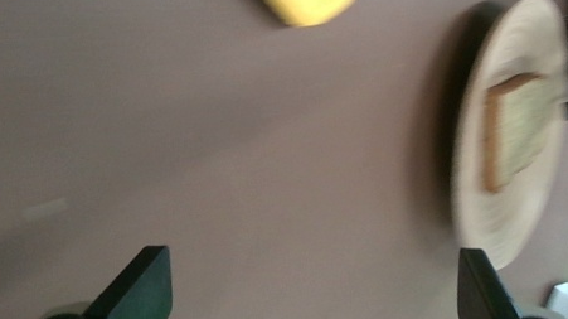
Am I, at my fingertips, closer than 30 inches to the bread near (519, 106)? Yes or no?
Yes.

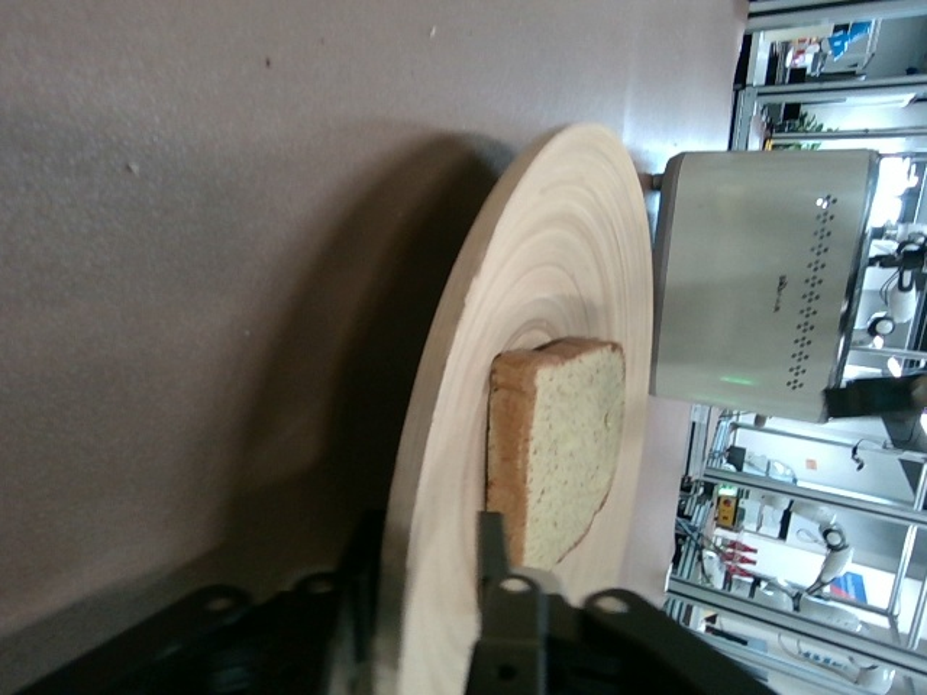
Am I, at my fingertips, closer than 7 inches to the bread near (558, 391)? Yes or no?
Yes.

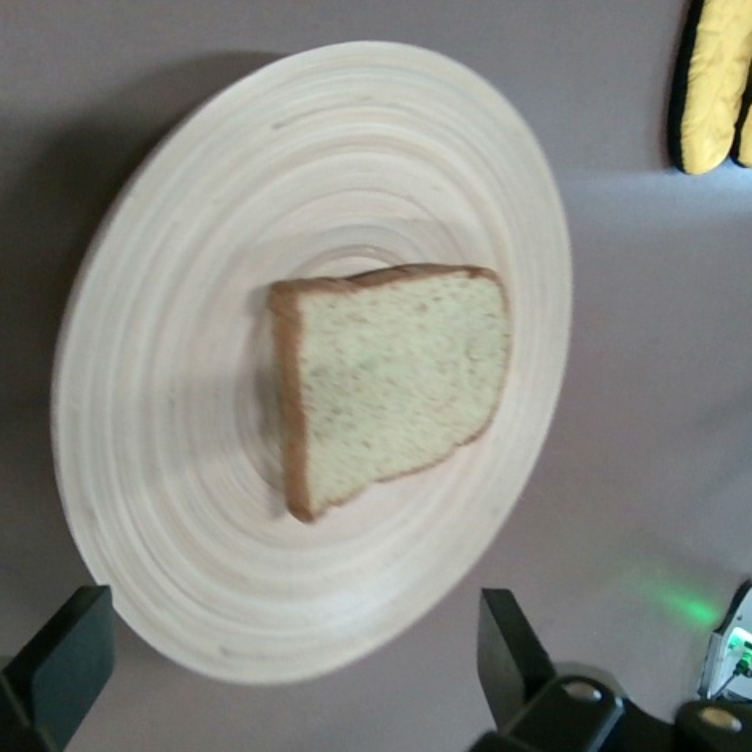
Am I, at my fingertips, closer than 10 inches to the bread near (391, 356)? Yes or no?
Yes.

